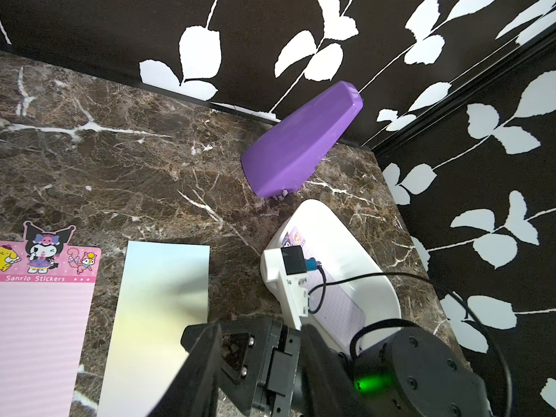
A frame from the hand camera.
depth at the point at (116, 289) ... 23.7 centimeters
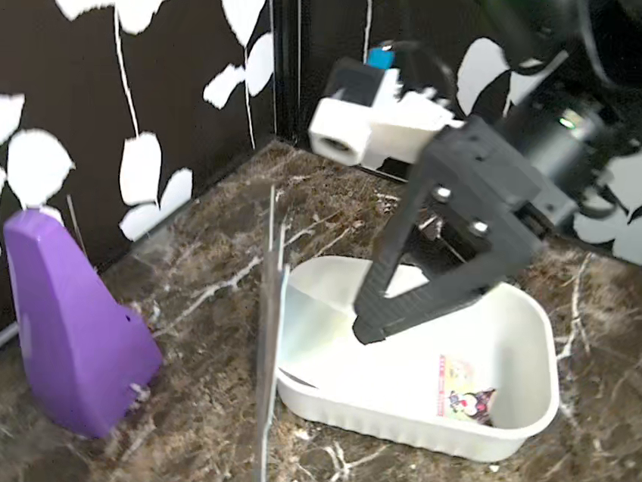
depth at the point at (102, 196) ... 62.1 centimeters
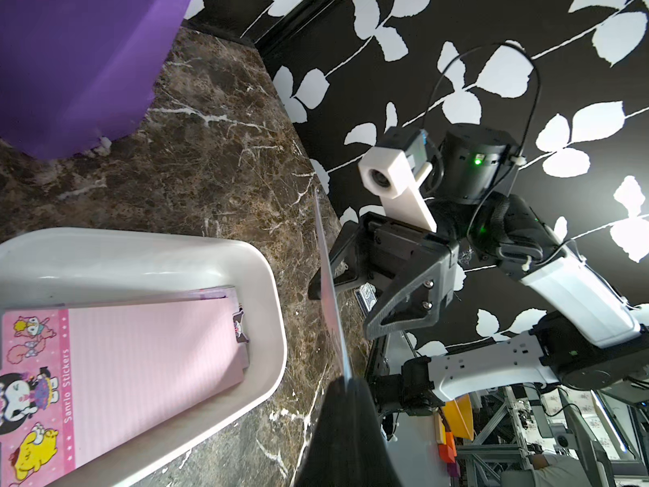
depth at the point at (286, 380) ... 41.9 centimeters
